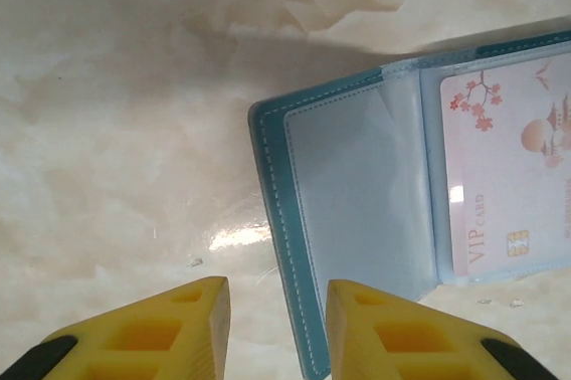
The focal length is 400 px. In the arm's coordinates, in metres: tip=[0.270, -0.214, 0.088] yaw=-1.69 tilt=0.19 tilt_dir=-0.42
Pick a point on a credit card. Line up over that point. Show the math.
Credit card: at (519, 170)
Spot straight below the gripper: (272, 230)
Gap right in the image ~ 0.097 m
Gap up in the image ~ 0.011 m
Image right, in the arm's axes = (cos(yaw), sin(yaw)) = (cos(-1.69), sin(-1.69)) = (-0.119, -0.993)
Image up, in the arm's axes = (-sin(yaw), cos(yaw)) = (0.993, -0.119)
Move = gap right * image right + gap up * image up = 0.097 * (-0.119, -0.993) + 0.011 * (0.993, -0.119) = (-0.001, -0.098) m
Target = tip + move = (0.270, -0.214) + (-0.001, -0.098) = (0.269, -0.312) m
Distance to move = sqrt((-0.001)**2 + (-0.098)**2) = 0.098 m
Already lined up (within 0.02 m)? 0.098 >= 0.02, so no
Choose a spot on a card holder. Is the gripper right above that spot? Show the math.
Card holder: at (270, 170)
Spot straight below the gripper: (272, 230)
Gap right in the image ~ -0.001 m
Gap up in the image ~ 0.020 m
Image right, in the arm's axes = (cos(yaw), sin(yaw)) = (cos(-1.69), sin(-1.69)) = (-0.119, -0.993)
Image up, in the arm's axes = (-sin(yaw), cos(yaw)) = (0.993, -0.119)
Move = gap right * image right + gap up * image up = -0.001 * (-0.119, -0.993) + 0.020 * (0.993, -0.119) = (0.020, -0.001) m
Target = tip + move = (0.270, -0.214) + (0.020, -0.001) = (0.290, -0.215) m
Distance to move = sqrt(0.020**2 + (-0.001)**2) = 0.02002 m
Lined up (within 0.02 m)? 0.02002 >= 0.02, so no
